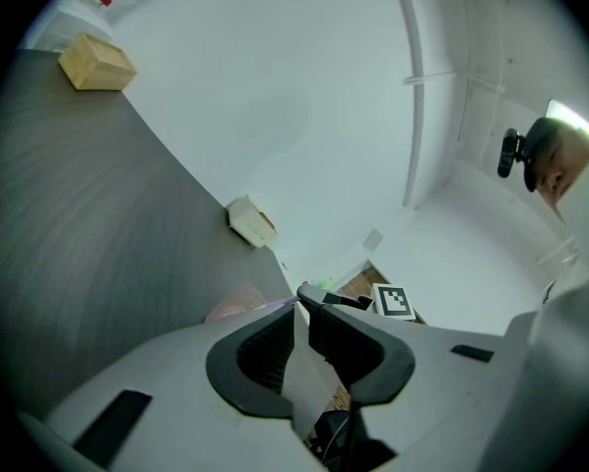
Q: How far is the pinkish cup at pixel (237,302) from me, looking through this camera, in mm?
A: 220 millimeters
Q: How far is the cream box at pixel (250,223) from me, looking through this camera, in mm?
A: 569 millimeters
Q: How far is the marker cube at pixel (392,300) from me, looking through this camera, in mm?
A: 193 millimeters
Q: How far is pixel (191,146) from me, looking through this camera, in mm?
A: 415 millimeters
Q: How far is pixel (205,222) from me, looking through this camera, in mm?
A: 414 millimeters
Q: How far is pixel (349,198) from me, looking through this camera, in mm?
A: 939 millimeters
